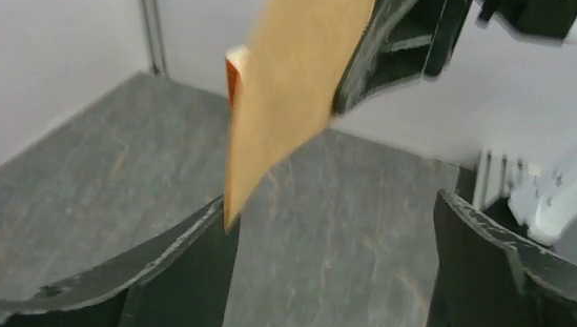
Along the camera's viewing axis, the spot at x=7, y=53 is 29.1 in out.
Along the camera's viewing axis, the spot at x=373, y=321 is 23.2 in out.
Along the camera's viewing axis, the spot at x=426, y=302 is 24.0 in out.
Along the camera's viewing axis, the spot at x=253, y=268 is 25.5 in out.
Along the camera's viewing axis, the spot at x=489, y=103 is 30.8 in out.
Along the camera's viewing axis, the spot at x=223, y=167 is 31.4 in out.
